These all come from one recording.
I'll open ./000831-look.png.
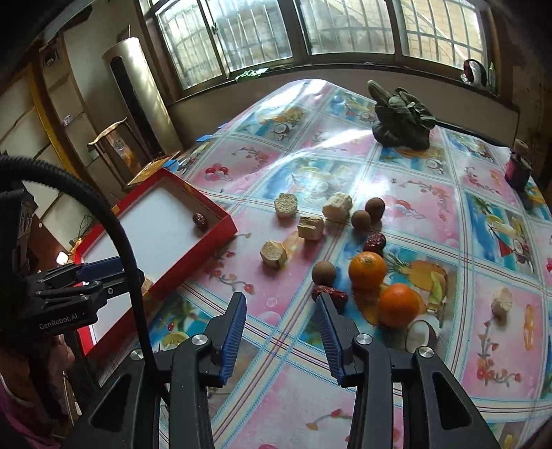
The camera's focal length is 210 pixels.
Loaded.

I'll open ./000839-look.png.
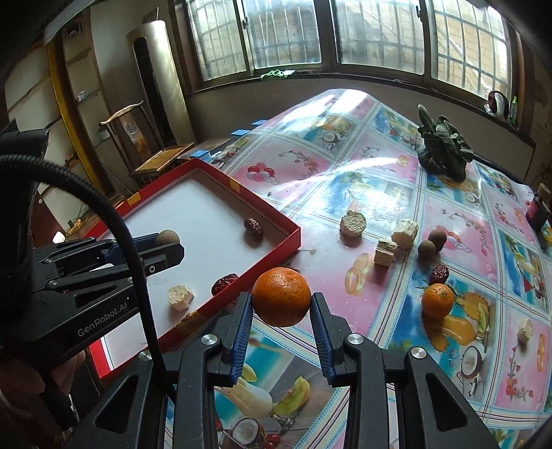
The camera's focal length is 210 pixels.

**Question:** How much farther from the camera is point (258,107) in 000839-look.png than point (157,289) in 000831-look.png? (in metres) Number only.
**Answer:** 1.121

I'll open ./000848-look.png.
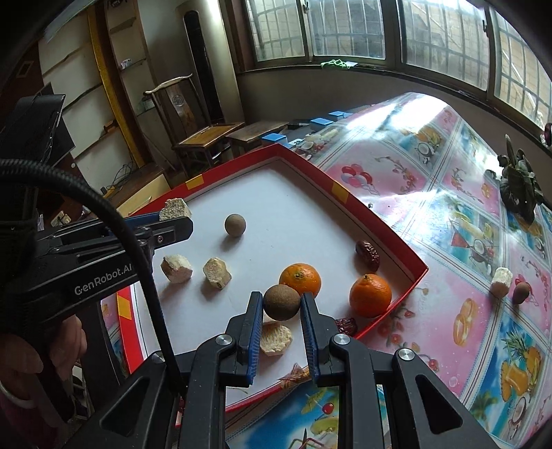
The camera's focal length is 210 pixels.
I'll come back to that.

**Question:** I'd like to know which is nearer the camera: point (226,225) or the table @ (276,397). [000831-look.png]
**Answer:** table @ (276,397)

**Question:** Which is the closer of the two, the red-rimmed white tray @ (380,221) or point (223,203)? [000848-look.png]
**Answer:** red-rimmed white tray @ (380,221)

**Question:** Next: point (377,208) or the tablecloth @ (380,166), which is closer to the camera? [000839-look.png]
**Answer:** point (377,208)

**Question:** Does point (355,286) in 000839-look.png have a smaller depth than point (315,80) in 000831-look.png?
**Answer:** Yes

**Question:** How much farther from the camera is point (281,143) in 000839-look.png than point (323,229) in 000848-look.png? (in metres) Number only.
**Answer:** 0.142

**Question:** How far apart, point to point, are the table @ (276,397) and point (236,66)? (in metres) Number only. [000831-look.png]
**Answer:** 1.911

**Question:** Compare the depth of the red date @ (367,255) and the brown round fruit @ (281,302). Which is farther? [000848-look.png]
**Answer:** red date

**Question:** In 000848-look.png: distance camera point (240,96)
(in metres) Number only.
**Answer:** 1.608

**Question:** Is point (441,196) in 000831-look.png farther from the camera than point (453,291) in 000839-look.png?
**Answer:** Yes

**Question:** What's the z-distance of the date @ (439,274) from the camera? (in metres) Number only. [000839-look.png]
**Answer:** 0.167

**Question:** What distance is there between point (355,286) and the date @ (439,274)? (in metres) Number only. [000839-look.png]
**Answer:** 0.092

